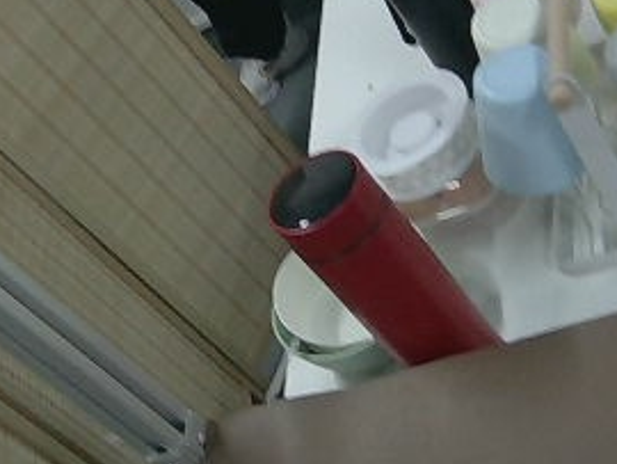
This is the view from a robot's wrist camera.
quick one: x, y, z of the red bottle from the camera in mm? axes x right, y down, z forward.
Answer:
(37, 11, 647)
